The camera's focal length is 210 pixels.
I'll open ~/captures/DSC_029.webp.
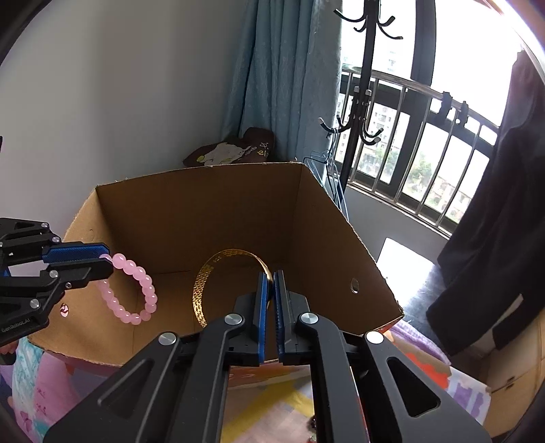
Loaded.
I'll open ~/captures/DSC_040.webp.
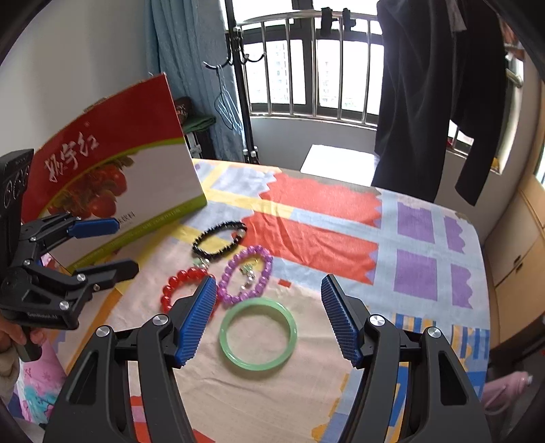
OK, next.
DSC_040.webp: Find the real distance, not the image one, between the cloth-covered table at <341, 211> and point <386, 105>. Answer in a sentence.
The estimated distance from point <386, 105> to the cloth-covered table at <341, 211> is 27.6 in.

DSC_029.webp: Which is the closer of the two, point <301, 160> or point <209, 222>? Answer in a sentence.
In the comparison between point <301, 160> and point <209, 222>, the closer to the camera is point <209, 222>.

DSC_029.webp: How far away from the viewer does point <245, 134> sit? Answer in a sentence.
Point <245, 134> sits 40.8 in from the camera.

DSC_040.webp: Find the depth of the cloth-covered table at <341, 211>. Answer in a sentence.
The cloth-covered table at <341, 211> is at a depth of 11.2 in.

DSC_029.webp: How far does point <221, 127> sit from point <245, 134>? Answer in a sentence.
The distance separating point <245, 134> and point <221, 127> is roughly 6.7 in.

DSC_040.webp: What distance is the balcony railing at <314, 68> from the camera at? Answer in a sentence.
Relative to the camera, the balcony railing at <314, 68> sits at a depth of 30.4 in.

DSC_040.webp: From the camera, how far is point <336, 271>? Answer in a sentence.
Point <336, 271> lies at roughly 8.8 in from the camera.

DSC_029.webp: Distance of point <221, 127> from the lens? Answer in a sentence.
From the lens, point <221, 127> is about 42.7 in away.

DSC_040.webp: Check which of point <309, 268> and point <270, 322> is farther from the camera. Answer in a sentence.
Of the pair point <309, 268> and point <270, 322>, the one farther out is point <309, 268>.

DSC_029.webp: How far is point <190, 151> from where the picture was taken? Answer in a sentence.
The camera is separated from point <190, 151> by 40.3 in.

